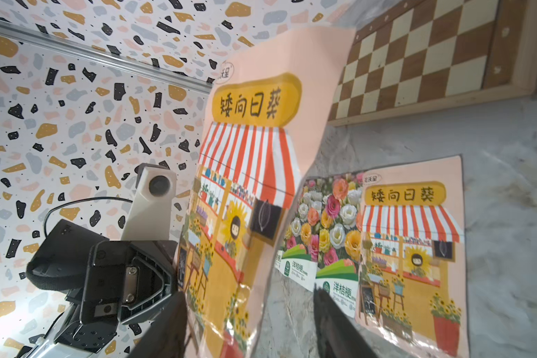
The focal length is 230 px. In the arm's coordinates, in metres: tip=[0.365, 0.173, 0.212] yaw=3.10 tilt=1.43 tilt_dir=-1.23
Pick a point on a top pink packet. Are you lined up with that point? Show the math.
Top pink packet: pixel (270, 97)
Going straight down, the gripper lands at: (254, 302)
Error right in the image ≈ 0.044 m
Error up in the image ≈ 0.069 m
Image right, in the arm's axes = (cos(yaw), sin(yaw)) = (cos(3.10), sin(3.10)) = (-0.999, 0.042)
Image up, in the arm's axes = (-sin(yaw), cos(yaw)) = (-0.042, -0.999)
Move = error right × image right + error up × image up = 0.044 × (-0.999, 0.042) + 0.069 × (-0.042, -0.999) = (-0.047, -0.067) m
Goal = tip + move = (0.365, 0.173) + (-0.047, -0.067) = (0.318, 0.106) m
Length of the move = √((-0.047)² + (-0.067)²) = 0.082 m
Lined up (within 0.02 m)? 0.082 ≥ 0.02, so no
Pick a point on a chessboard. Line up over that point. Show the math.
Chessboard: pixel (452, 50)
Going straight down, the gripper lands at: (254, 302)
Error right in the image ≈ 0.075 m
Error up in the image ≈ 0.185 m
Image right, in the arm's axes = (cos(yaw), sin(yaw)) = (cos(3.10), sin(3.10)) = (-0.999, 0.042)
Image up, in the arm's axes = (-sin(yaw), cos(yaw)) = (-0.042, -0.999)
Move = error right × image right + error up × image up = 0.075 × (-0.999, 0.042) + 0.185 × (-0.042, -0.999) = (-0.083, -0.182) m
Goal = tip + move = (0.365, 0.173) + (-0.083, -0.182) = (0.282, -0.009) m
Length of the move = √((-0.083)² + (-0.182)²) = 0.200 m
Lined up to begin with (within 0.02 m)? 0.200 ≥ 0.02, so no
